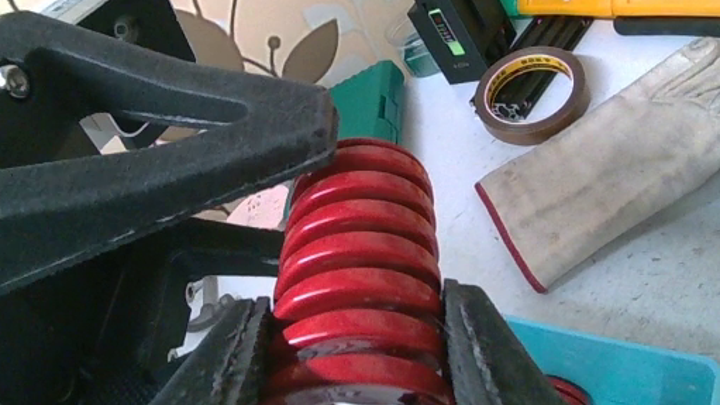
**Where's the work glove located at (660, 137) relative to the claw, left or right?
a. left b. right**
b.

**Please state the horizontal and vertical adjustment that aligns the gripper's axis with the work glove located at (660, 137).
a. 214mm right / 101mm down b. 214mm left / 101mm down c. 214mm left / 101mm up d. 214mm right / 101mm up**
a.

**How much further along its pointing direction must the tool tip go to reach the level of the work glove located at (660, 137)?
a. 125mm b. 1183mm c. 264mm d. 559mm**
c.

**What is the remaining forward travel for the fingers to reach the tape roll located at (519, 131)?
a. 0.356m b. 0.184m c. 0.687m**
a.

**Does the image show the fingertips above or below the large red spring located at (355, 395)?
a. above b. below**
a.

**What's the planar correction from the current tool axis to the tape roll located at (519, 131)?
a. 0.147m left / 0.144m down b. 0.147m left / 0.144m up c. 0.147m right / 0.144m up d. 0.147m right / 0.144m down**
d.

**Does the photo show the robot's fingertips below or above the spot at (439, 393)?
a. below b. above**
b.

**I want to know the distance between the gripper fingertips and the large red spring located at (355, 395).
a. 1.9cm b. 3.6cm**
a.

